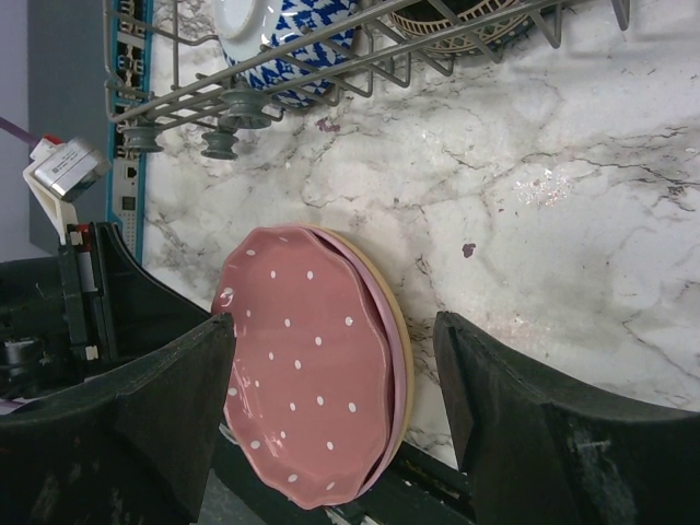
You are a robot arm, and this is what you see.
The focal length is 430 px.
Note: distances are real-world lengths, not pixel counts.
distance from the spot at pixel 111,483 to the spot at pixel 574,191: 22.8 centimetres
depth of the spot at pixel 111,483: 7.3 centimetres
depth of the spot at pixel 132,310: 30.4 centimetres
estimated depth of the spot at pixel 601,184: 21.3 centimetres
the spot at pixel 163,343 camera range: 32.0 centimetres
